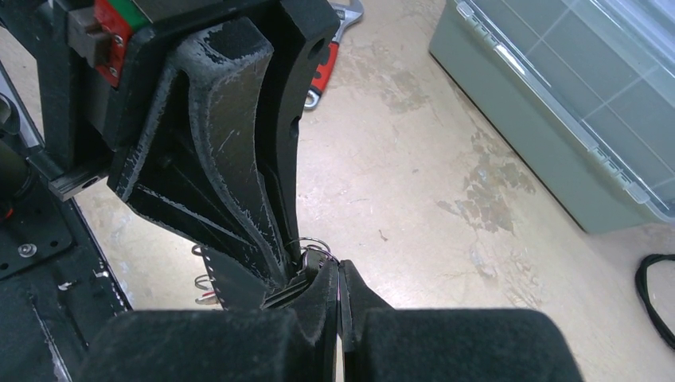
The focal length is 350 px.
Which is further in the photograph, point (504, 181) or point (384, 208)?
point (504, 181)

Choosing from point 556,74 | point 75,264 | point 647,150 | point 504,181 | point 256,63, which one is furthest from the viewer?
point 504,181

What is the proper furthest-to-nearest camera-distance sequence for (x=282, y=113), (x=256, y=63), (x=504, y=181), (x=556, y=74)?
1. (x=504, y=181)
2. (x=556, y=74)
3. (x=282, y=113)
4. (x=256, y=63)

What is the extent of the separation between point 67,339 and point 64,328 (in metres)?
0.011

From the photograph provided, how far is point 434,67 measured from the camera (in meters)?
0.583

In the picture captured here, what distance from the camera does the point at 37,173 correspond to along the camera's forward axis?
0.355 meters

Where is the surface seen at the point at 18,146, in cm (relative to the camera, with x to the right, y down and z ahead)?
(-34.9, -5.3, 36.7)

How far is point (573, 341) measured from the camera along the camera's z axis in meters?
0.431

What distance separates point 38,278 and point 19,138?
0.528ft

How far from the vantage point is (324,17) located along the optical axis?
9.6 cm

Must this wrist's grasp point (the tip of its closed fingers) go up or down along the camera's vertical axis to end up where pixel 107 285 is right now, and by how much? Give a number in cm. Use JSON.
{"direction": "down", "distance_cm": 6.2}

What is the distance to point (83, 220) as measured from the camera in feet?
1.176

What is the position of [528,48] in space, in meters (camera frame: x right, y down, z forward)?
(0.241, -0.192, 0.447)

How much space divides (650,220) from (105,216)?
63.0cm

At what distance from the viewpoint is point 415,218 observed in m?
0.451

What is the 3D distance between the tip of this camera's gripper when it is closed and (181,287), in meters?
0.272

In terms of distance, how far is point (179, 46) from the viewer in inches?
2.72

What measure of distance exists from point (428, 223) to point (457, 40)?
0.949ft

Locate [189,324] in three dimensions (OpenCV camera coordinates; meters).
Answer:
(-0.015, 0.013, 0.033)

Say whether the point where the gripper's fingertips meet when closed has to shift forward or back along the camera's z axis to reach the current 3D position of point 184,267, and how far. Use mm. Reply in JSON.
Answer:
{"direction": "forward", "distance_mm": 213}

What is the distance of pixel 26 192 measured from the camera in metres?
0.345

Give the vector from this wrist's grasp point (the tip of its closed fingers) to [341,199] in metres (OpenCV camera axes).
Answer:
(-0.002, -0.022, 0.290)

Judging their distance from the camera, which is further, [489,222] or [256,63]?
[489,222]

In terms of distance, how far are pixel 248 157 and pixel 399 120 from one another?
17.10 inches

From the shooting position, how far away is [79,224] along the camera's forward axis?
354 millimetres

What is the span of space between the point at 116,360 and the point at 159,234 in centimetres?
38.3
